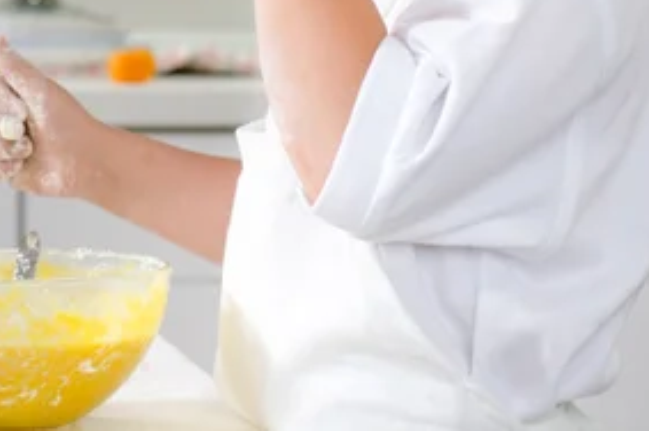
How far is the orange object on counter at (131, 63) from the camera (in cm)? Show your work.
Endpoints: (105, 65), (156, 65)
Physical span ≈ 4.5 cm
Span in the image = 156 - 105 = 51 px
Focal length ≈ 3410 px
Distance from the camera = focal length · physical span / span in the image = 3410 · 4.5 / 51 = 300.9 cm
